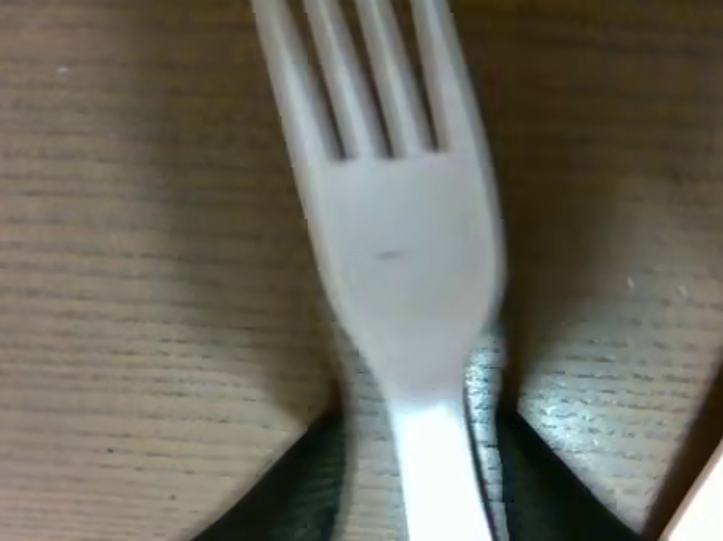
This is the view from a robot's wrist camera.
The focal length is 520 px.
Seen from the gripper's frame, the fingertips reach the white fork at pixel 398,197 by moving 0.0in left, 1.9in up and 0.1in back.
